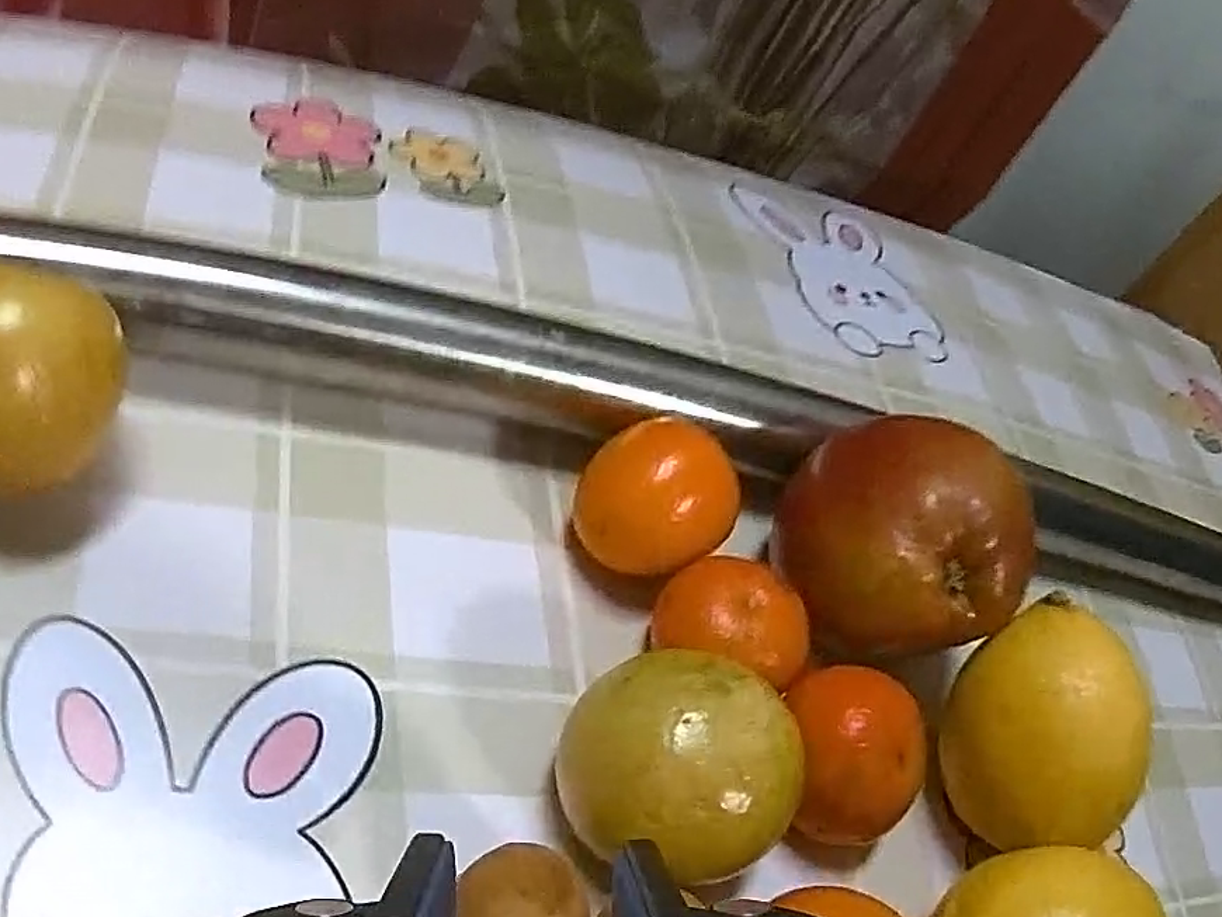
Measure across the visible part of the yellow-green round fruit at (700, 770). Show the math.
Actual size ≈ 4.7 cm
Endpoints: (566, 723), (797, 805)
Apparent size = √((797 - 566)² + (805 - 723)²) = 245 px
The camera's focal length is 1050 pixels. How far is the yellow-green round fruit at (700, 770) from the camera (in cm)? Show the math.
Distance from the camera = focal length · actual size / apparent size = 1050 · 4.7 / 245 = 20.1 cm
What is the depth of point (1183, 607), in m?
0.348
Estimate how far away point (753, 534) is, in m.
0.267
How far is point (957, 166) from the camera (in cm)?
62.7
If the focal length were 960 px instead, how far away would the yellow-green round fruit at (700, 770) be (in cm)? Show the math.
Distance from the camera = focal length · actual size / apparent size = 960 · 4.7 / 245 = 18.4 cm
